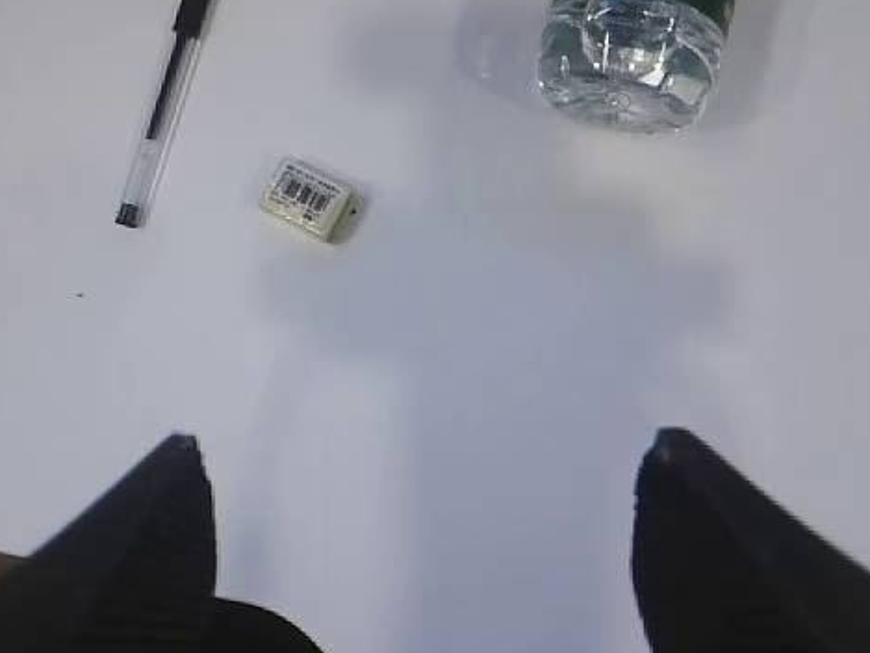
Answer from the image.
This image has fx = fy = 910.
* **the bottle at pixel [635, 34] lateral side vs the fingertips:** right
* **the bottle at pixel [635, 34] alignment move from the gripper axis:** right 7.2 cm, up 2.1 cm
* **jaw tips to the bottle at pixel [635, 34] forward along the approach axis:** 19.1 cm
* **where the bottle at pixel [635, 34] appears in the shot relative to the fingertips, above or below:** above
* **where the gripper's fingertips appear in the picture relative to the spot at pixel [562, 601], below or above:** above
